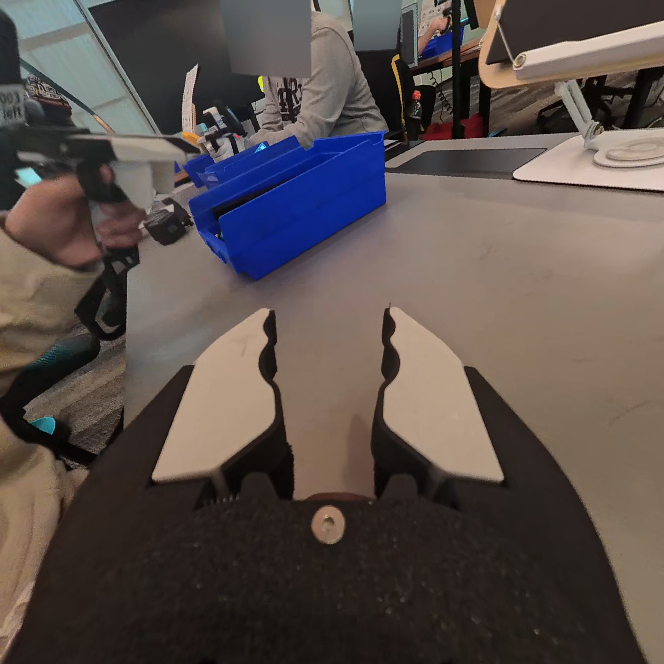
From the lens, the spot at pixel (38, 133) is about 0.235 metres away.
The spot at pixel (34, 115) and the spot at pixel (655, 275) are 1.463 metres apart.
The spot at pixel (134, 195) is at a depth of 0.270 metres.
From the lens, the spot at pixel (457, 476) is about 0.061 metres away.
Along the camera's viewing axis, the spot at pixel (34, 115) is 0.854 metres out.
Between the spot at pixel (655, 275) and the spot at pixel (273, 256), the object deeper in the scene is the spot at pixel (273, 256).
